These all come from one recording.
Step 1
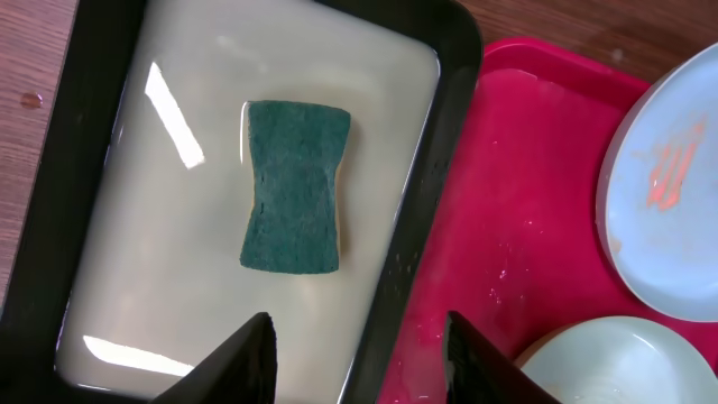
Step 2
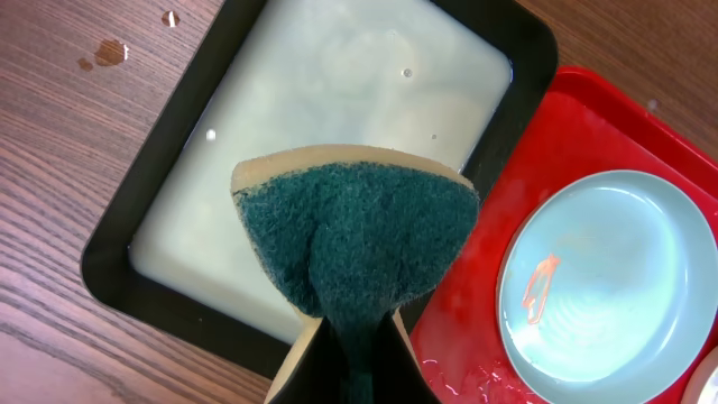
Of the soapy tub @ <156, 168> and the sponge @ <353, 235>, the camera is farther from the soapy tub.
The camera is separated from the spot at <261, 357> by 22.5 cm.
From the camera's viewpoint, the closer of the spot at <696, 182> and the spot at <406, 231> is the spot at <406, 231>.
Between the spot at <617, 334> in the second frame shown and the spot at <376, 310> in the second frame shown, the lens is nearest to the spot at <376, 310> in the second frame shown.
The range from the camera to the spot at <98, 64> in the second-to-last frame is 17.7 cm.
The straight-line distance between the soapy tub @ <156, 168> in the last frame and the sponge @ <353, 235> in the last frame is 18.2 cm.
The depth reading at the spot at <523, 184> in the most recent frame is 27.0 cm.
